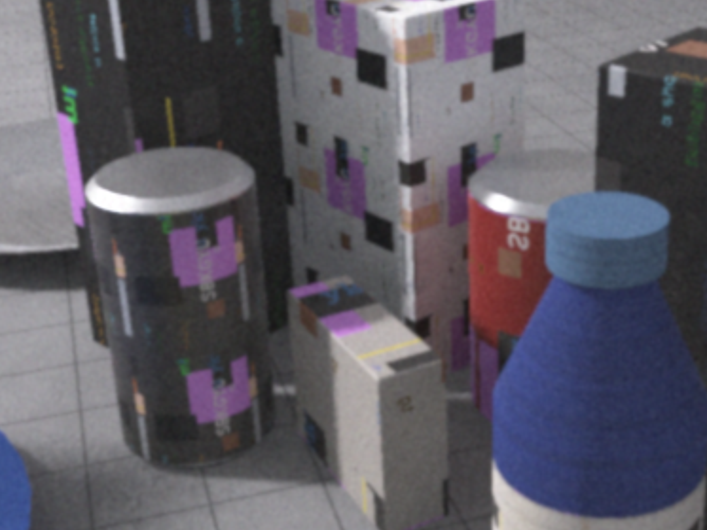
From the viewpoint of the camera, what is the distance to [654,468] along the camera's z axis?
28.5 cm

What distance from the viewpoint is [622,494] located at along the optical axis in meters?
0.29

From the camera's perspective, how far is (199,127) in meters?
0.54

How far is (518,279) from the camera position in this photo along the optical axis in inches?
18.56

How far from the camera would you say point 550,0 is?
1265 millimetres

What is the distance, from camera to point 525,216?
458 mm

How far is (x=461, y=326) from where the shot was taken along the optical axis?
1.813 feet

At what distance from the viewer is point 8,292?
668 mm
